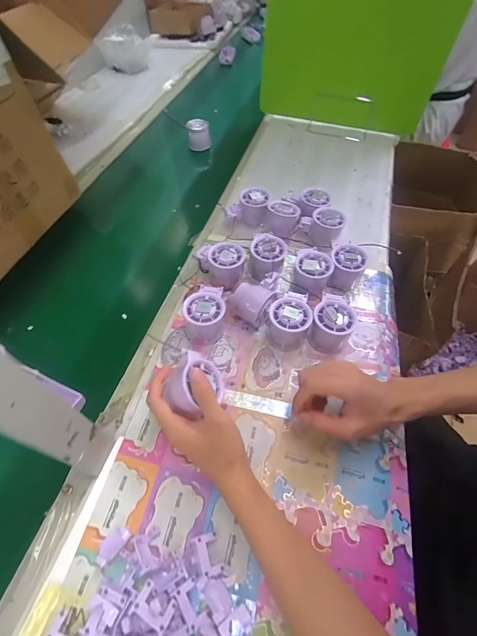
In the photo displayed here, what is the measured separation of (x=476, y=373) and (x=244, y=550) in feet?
1.053

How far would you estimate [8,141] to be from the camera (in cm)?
50.0

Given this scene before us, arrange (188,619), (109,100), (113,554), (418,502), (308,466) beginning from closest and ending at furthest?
(188,619), (113,554), (308,466), (418,502), (109,100)

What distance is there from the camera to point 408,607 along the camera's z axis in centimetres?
33.4

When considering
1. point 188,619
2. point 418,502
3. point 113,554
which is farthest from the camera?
point 418,502

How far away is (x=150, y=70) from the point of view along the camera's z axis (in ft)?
3.500

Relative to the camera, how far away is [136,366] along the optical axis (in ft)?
1.548

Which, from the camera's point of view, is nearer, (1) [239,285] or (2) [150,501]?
(2) [150,501]

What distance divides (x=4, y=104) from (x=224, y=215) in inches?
15.07

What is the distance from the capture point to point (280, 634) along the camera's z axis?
0.311 meters

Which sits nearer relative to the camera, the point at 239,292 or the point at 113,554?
the point at 113,554

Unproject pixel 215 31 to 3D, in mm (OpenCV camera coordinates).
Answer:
(-84, -1037, 1160)

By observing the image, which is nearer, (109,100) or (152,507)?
(152,507)

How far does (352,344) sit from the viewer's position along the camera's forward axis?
48.5 centimetres

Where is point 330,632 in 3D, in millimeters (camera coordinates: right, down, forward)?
(73, 251, 270)

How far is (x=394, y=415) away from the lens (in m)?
0.367

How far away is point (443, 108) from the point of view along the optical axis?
103.4 cm

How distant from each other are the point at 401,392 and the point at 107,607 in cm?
35.4

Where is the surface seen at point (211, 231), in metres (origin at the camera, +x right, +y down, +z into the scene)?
(-0.054, -0.169, 0.633)

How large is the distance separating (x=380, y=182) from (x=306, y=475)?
605 millimetres

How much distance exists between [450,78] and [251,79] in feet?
2.177

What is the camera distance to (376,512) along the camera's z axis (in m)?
0.371

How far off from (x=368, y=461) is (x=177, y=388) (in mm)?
243
